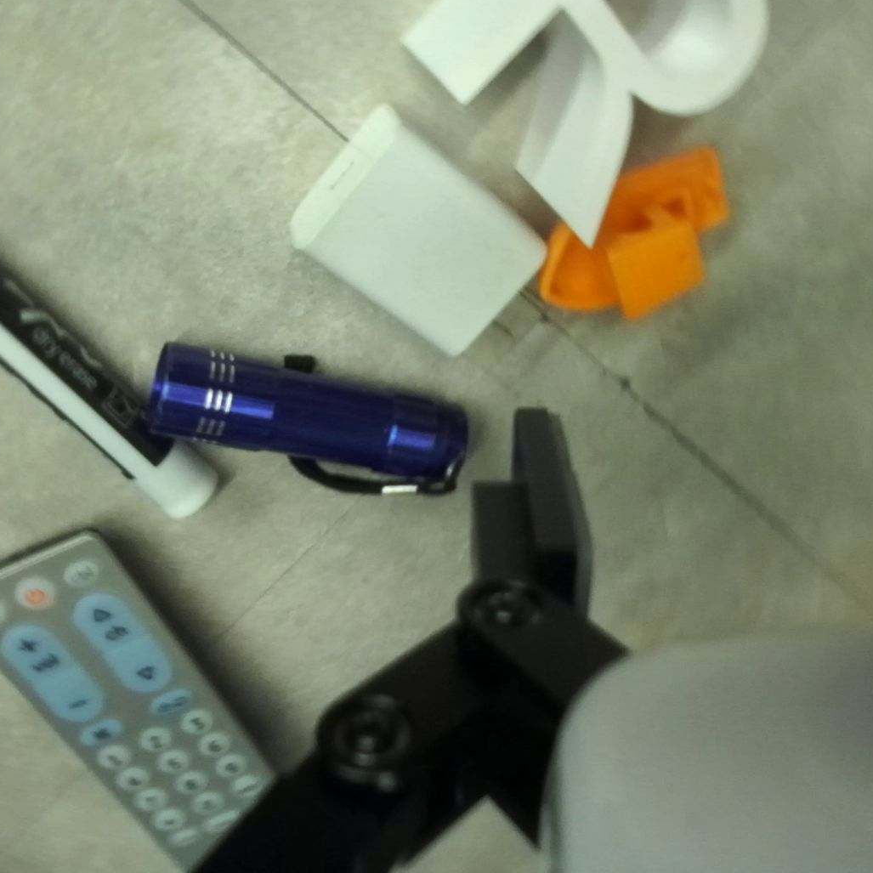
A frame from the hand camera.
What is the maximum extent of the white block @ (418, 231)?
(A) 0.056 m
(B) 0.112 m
(A) 0.056 m

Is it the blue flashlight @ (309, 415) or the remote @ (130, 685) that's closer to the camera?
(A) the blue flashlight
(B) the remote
(A) the blue flashlight

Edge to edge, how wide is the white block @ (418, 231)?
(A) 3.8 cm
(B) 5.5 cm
(A) 3.8 cm

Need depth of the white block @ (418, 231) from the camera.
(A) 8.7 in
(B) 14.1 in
(A) 8.7 in

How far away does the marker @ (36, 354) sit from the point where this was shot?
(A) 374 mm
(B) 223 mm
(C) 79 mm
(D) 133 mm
(B) 223 mm

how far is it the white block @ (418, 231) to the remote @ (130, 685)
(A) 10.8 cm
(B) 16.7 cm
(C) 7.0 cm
(B) 16.7 cm

